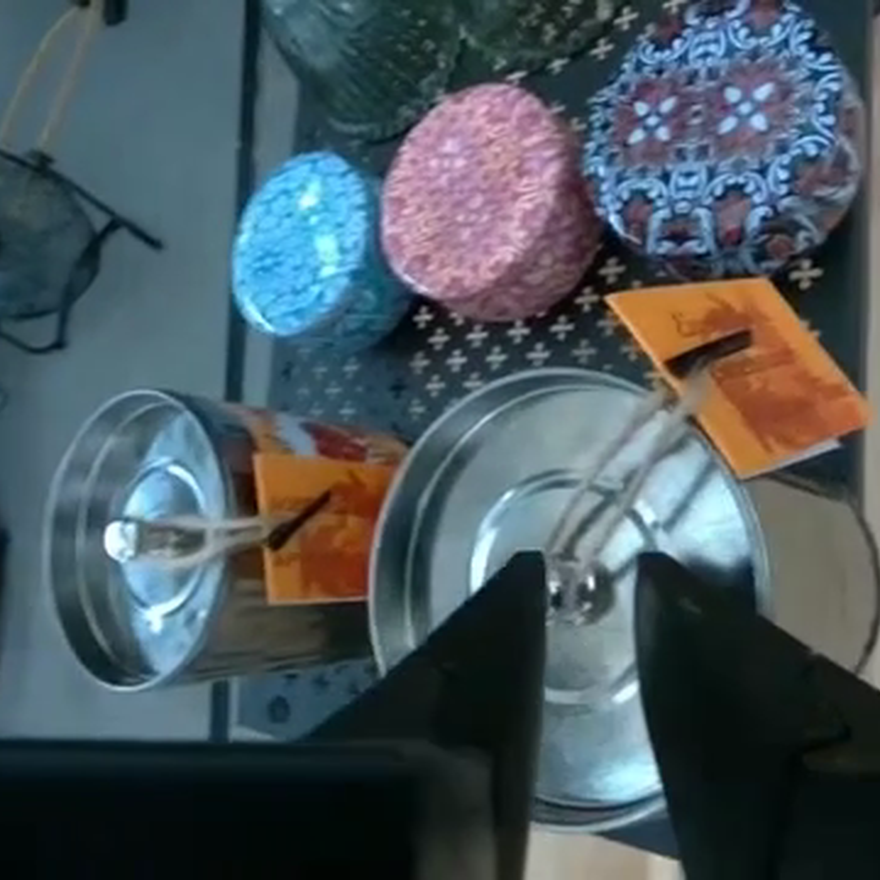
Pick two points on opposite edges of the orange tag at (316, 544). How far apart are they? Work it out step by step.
Real size ≈ 3.5 cm
Edges: (311, 601), (324, 460)
Apparent size = √((324 − 311)² + (601 − 460)²) = 142 px
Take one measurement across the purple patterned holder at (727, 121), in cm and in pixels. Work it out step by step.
Real size ≈ 6.1 cm
Edges: (590, 139), (861, 139)
Apparent size = 861 − 590 = 271 px
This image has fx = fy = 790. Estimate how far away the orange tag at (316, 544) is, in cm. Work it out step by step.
Depth = focal length × real size / apparent size = 790 × 3.5 / 142 = 19.5 cm
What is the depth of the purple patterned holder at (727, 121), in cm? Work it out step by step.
Depth = focal length × real size / apparent size = 790 × 6.1 / 271 = 17.8 cm
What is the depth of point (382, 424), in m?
0.27
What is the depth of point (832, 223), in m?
0.18
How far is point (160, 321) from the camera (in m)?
1.95
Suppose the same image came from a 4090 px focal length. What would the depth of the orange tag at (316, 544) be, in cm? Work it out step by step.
Depth = focal length × real size / apparent size = 4090 × 3.5 / 142 = 100.8 cm
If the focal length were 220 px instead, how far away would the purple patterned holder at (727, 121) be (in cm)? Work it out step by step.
Depth = focal length × real size / apparent size = 220 × 6.1 / 271 = 5.0 cm
